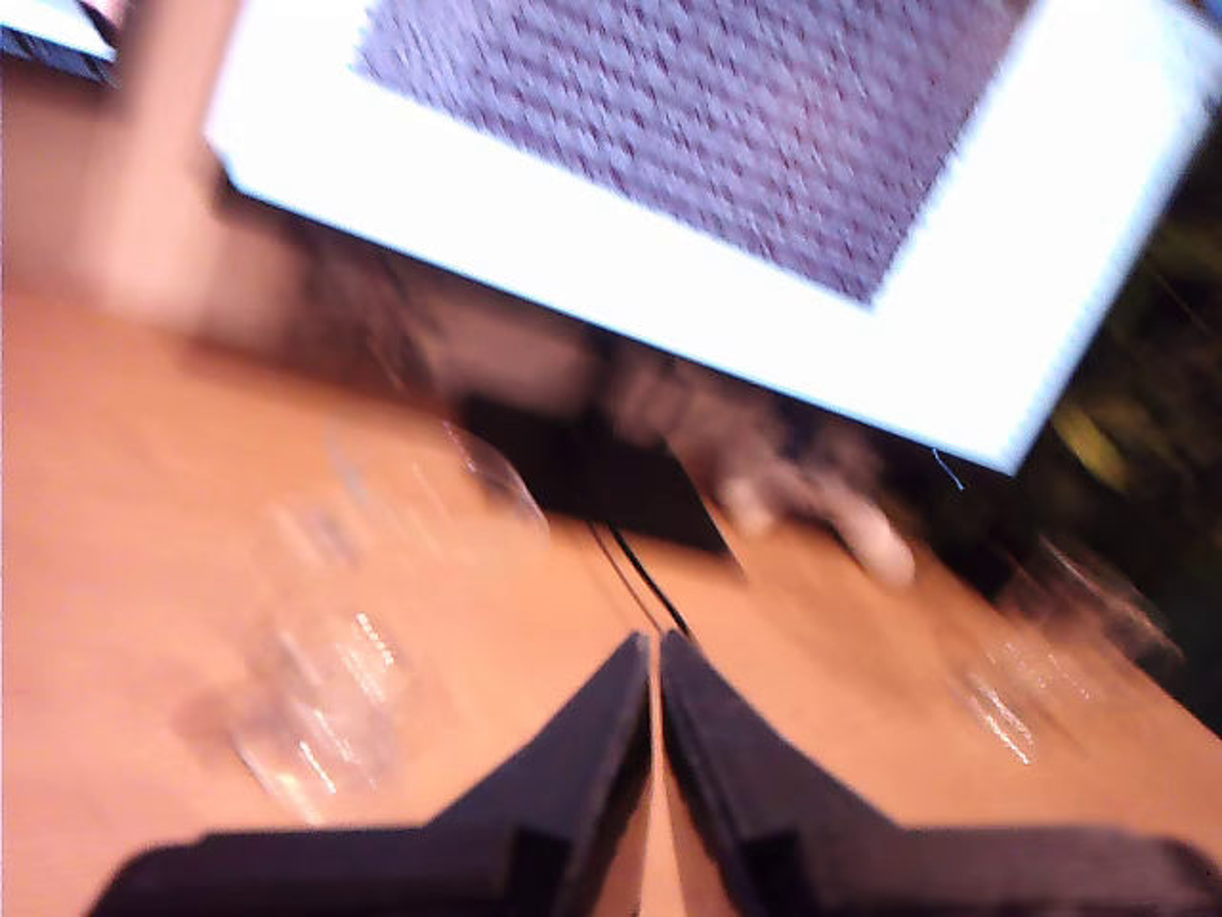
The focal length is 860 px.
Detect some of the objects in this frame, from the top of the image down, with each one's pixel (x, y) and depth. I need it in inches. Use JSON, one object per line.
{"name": "computer monitor", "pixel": [915, 220], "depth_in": 20.9}
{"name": "white game controller", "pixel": [755, 503], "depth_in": 25.4}
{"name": "clear glass", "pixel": [340, 568], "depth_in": 15.3}
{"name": "clear glass", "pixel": [1072, 629], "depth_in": 28.3}

